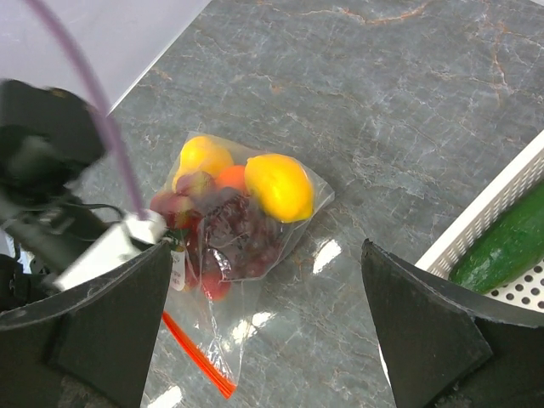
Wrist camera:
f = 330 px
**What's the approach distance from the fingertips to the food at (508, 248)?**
7.5 cm or so.

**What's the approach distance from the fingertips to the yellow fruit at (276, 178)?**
16.4 cm or so.

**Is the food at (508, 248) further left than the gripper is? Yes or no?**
no

